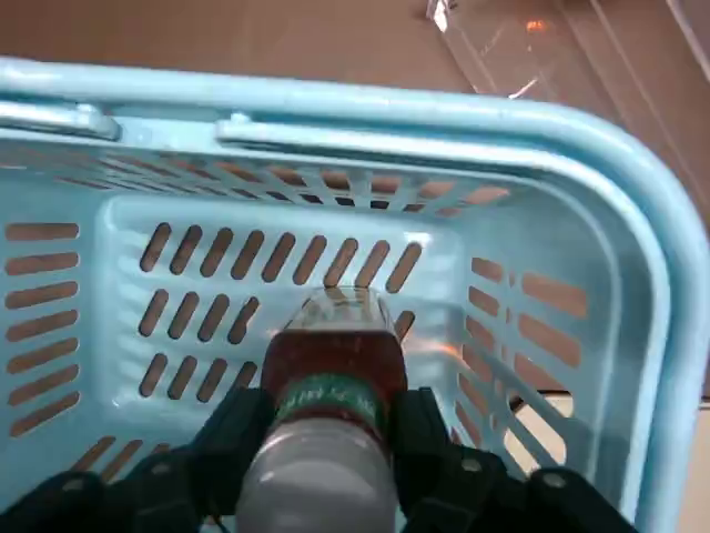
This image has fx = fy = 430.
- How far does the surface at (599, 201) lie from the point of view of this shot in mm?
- 121 mm
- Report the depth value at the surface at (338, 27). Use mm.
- 281 mm
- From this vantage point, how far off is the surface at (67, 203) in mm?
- 263 mm
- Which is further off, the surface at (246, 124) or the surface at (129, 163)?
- the surface at (129, 163)
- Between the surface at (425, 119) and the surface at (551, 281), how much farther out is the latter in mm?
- 61 mm
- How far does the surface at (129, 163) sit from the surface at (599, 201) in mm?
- 166 mm
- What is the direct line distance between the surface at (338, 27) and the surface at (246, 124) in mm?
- 201 mm
